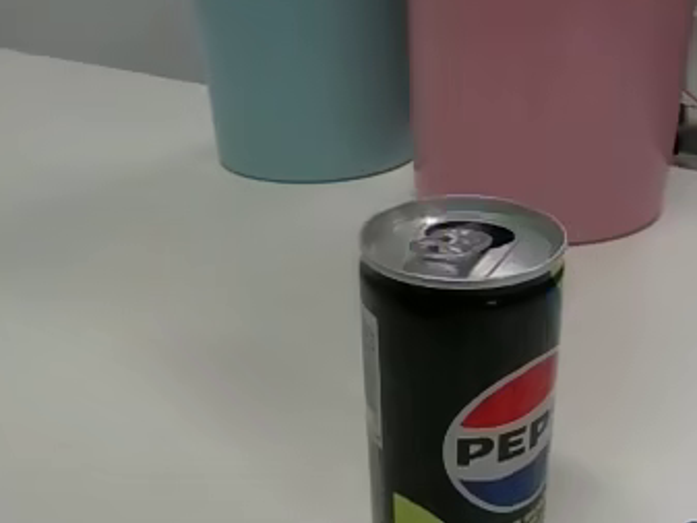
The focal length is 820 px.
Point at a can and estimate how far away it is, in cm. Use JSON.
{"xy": [462, 327], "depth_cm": 18.7}
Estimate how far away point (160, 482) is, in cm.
28.2
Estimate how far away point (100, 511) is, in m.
0.271
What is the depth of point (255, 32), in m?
0.492
